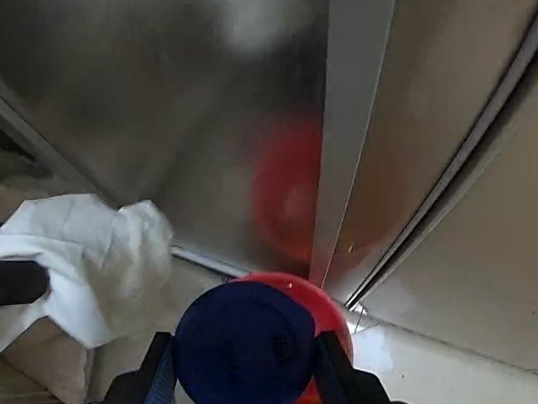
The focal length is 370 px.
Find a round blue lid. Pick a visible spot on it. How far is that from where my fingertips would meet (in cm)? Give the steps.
Where the fingertips would meet: at (250, 346), depth: about 12.9 cm
Round blue lid: at (244, 340), depth: about 11.0 cm
Ahead = object depth - fingertip depth = 11.0 - 12.9 = -1.9 cm
Right of the fingertips: about -0.2 cm
Down from the fingertips: about -0.7 cm
Straight-line distance = sqrt(ahead^2 + right^2 + down^2) = sqrt((-1.9)^2 + (-0.2)^2 + (-0.7)^2) = 2.0 cm
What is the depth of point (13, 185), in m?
0.431
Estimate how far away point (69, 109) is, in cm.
24.3
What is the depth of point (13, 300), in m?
0.123
